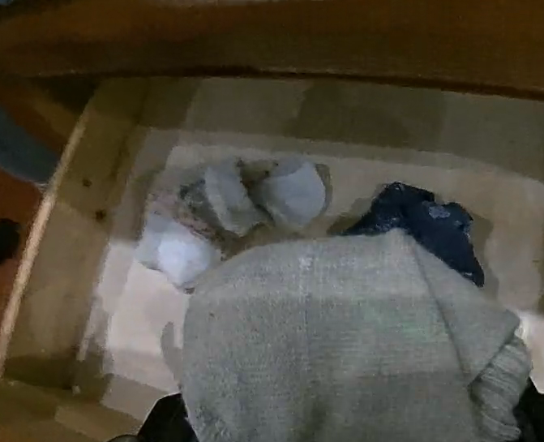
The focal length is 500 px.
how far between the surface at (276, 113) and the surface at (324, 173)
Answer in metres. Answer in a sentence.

Measured point to point, the surface at (276, 113) and the surface at (324, 173) are 0.067 m apart.

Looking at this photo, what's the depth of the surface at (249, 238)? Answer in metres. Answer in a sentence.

In this image, the depth of the surface at (249, 238) is roughly 0.333 m.

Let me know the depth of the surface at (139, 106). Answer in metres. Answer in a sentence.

The distance from the camera to the surface at (139, 106) is 0.388 m.

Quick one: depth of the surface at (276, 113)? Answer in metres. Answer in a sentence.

The surface at (276, 113) is at a depth of 0.373 m.

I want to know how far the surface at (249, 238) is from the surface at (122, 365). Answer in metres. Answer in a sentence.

A string stretched from the surface at (249, 238) to the surface at (122, 365) would measure 0.128 m.

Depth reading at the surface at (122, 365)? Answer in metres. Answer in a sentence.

From the viewpoint of this photo, the surface at (122, 365) is 0.333 m away.

